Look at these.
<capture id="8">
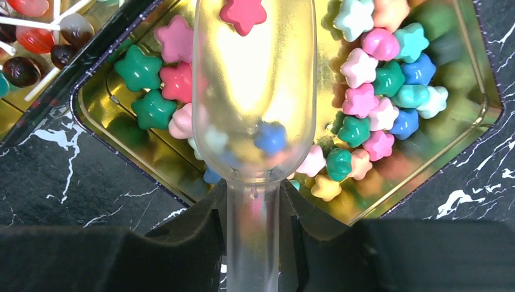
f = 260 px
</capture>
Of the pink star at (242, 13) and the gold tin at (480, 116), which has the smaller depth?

the pink star

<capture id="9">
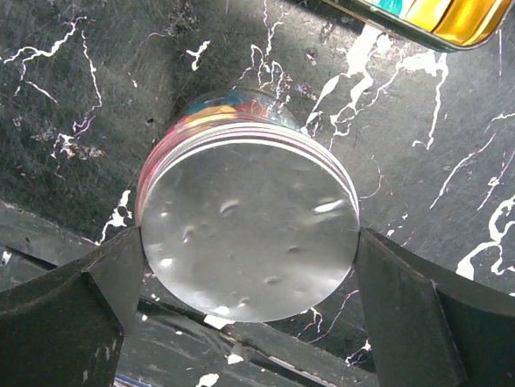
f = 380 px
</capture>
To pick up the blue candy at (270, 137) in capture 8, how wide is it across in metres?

0.015m

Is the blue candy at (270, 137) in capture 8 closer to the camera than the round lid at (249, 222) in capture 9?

yes

